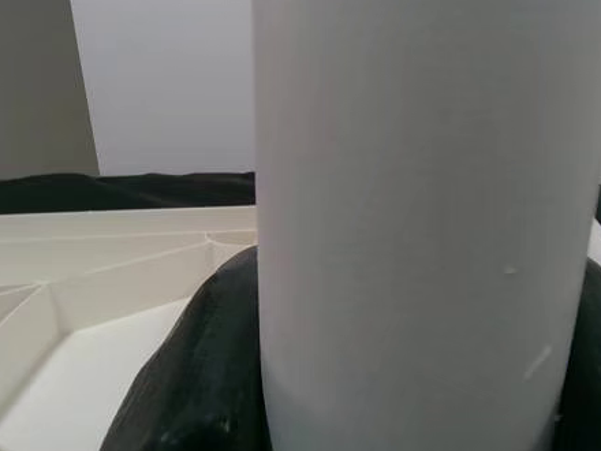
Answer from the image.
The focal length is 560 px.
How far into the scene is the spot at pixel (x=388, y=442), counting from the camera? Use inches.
2.3 in

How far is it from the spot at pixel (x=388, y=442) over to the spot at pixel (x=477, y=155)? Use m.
0.031 m

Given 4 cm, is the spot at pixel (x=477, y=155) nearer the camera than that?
no

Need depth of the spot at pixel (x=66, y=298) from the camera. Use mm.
295 mm

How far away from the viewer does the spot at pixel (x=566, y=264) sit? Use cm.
5.6 cm

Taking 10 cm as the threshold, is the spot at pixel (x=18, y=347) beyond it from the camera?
yes

